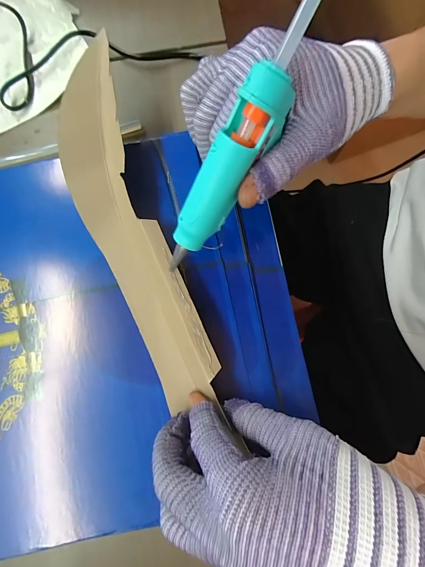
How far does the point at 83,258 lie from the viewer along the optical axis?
0.219 metres

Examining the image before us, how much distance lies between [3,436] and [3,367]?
0.048m

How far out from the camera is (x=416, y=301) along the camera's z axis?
0.318 m

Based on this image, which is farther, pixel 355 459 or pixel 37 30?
pixel 37 30

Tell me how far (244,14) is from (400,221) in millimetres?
1466

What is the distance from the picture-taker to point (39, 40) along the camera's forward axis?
0.275m

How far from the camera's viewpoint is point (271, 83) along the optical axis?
12.5 centimetres

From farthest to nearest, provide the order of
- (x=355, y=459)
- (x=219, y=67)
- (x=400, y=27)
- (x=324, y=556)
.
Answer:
(x=400, y=27)
(x=219, y=67)
(x=355, y=459)
(x=324, y=556)

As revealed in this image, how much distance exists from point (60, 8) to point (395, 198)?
1.480ft

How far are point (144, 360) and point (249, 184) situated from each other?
0.479 feet

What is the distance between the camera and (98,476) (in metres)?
0.194

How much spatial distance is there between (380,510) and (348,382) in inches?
12.66

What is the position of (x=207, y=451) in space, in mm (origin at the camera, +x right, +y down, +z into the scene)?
(-3, 90, 149)

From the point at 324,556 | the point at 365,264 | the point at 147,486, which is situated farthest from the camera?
the point at 365,264

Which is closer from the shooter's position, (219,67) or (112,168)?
(219,67)

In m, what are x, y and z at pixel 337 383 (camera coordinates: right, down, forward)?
(0.184, 0.147, 0.415)

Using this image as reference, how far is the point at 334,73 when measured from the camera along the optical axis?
0.501ft

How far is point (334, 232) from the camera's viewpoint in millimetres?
410

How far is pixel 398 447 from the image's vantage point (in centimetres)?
38.3

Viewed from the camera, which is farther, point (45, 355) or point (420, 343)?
point (420, 343)

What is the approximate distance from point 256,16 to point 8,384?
178.0 centimetres

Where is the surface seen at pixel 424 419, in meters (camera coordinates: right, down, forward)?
(0.284, 0.182, 0.377)

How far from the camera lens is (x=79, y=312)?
8.46 inches
